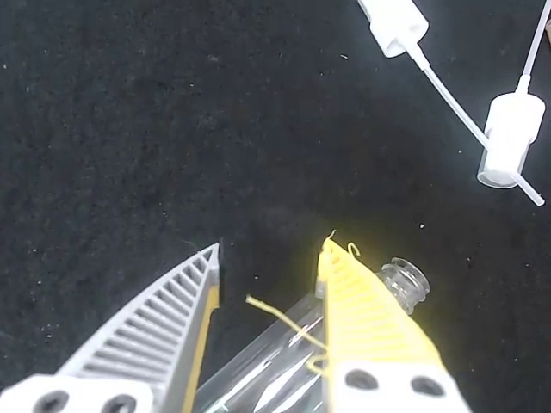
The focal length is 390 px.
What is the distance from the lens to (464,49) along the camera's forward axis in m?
0.216

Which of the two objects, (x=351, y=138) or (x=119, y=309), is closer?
(x=119, y=309)

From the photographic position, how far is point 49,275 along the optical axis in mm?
159

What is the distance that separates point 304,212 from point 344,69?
80mm

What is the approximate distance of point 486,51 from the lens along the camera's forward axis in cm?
21.7

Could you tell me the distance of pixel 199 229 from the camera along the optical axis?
0.171 meters

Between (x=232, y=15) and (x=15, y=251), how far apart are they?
0.150m

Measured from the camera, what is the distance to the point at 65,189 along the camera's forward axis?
16.9 centimetres

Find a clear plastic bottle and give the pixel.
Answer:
(403, 282)

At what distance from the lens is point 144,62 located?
19.0cm

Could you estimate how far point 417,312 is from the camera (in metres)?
0.174

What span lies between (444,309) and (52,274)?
0.168 meters

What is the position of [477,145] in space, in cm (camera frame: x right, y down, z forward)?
(10.8, -2.8, 19.9)

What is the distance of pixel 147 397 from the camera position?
0.224 ft

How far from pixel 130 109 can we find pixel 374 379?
0.508 ft

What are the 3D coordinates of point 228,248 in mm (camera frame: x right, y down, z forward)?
(-16, 21, 170)

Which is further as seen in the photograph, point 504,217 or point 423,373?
point 504,217

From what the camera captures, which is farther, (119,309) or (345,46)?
(345,46)
